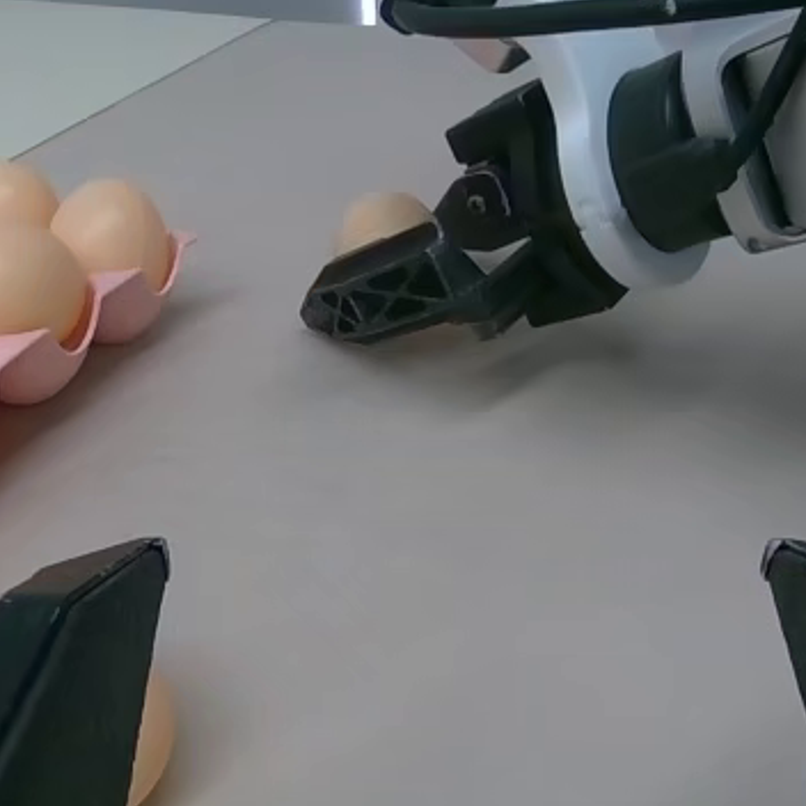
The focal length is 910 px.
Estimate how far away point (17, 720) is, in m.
0.066
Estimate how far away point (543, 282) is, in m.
0.260
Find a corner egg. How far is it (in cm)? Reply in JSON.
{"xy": [108, 223], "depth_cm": 28.7}
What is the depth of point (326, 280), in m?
0.290
